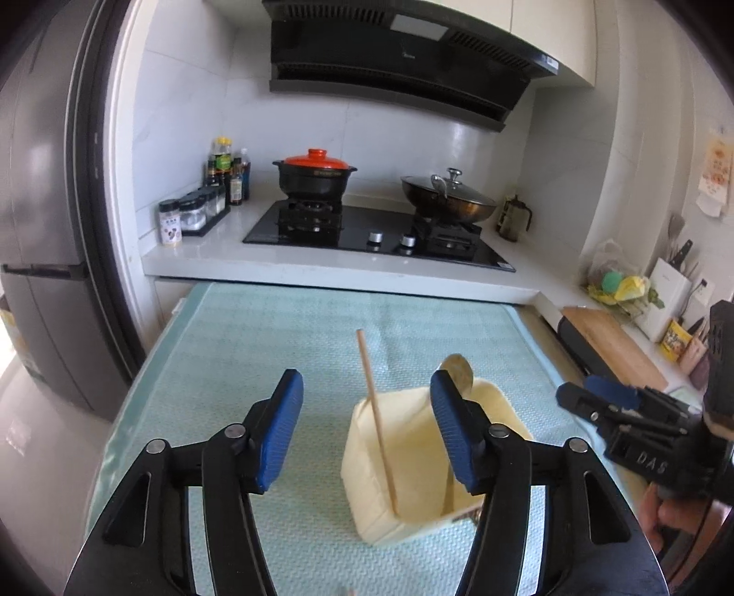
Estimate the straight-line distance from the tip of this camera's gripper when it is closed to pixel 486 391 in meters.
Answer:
0.202

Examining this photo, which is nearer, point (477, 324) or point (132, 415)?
point (132, 415)

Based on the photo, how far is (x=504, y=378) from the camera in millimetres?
461

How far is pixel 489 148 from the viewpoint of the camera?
980mm

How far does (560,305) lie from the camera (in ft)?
1.994

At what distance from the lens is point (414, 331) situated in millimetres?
540

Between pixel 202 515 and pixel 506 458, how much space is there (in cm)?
31.5

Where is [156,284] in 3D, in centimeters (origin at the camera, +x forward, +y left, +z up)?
(56.9, 52.0, 4.8)

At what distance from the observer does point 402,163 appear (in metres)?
1.005

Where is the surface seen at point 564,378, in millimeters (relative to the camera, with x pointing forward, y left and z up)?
(472, -417, -157)

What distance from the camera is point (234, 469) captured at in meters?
0.064

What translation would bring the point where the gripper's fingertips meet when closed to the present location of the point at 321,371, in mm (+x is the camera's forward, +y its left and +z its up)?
(292, 66, -69)

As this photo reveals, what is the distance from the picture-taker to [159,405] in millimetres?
302

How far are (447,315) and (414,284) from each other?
100mm

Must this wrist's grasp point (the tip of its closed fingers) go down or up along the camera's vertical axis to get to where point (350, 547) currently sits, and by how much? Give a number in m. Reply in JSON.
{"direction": "down", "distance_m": 0.218}

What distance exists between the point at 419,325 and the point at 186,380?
17.05 inches

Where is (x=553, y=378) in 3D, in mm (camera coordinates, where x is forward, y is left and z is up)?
(470, -384, -153)

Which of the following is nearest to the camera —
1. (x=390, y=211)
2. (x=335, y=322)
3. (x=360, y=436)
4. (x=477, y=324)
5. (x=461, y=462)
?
(x=461, y=462)

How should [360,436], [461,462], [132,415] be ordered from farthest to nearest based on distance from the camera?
[132,415] > [360,436] > [461,462]

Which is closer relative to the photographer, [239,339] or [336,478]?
[336,478]

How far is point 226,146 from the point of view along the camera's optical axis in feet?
2.657

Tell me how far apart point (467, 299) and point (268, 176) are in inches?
33.31

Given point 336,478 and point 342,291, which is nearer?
point 336,478

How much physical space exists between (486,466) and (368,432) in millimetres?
173

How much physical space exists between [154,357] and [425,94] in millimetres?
1080

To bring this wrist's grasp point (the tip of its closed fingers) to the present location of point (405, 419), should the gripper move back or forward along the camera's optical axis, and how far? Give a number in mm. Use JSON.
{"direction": "forward", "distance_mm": 144}

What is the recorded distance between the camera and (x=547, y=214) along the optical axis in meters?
0.884
